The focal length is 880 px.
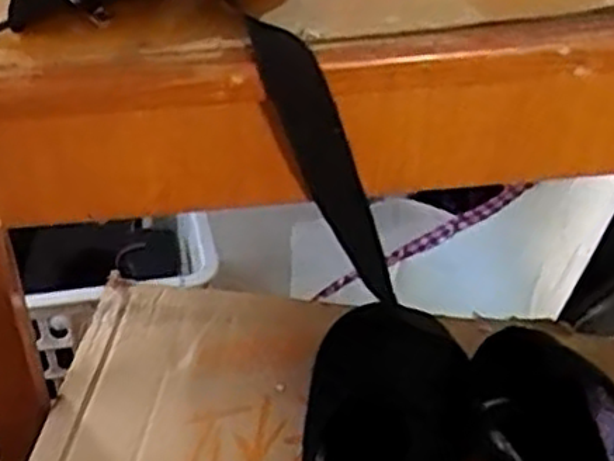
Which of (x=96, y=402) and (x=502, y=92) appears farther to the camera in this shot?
(x=96, y=402)

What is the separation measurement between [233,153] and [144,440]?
0.745ft

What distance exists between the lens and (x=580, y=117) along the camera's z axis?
536 mm

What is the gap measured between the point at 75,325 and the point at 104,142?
337mm

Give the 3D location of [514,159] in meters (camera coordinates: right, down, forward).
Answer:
(0.125, -0.043, 0.562)

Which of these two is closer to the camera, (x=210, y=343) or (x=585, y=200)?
(x=210, y=343)

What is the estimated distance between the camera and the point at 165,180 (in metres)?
0.535

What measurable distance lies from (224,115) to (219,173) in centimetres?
5.2

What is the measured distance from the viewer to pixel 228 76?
47.2 cm

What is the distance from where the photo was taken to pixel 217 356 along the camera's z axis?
667 mm

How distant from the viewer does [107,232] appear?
0.928 metres

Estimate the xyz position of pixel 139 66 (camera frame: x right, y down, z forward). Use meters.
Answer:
(-0.088, -0.086, 0.460)

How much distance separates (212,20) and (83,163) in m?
0.114

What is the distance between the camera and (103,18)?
0.492m

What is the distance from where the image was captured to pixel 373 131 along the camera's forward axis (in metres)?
0.532

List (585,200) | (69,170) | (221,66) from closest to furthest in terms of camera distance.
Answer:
(221,66) → (69,170) → (585,200)

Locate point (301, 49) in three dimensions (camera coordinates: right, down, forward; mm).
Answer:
(-4, -96, 479)

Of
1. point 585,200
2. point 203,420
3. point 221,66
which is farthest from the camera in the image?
point 585,200

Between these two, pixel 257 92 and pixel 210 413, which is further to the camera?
pixel 210 413

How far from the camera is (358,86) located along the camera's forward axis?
1.624ft

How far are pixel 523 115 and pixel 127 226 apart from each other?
51.9cm

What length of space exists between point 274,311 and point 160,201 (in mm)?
192

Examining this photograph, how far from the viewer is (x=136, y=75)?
1.504 ft
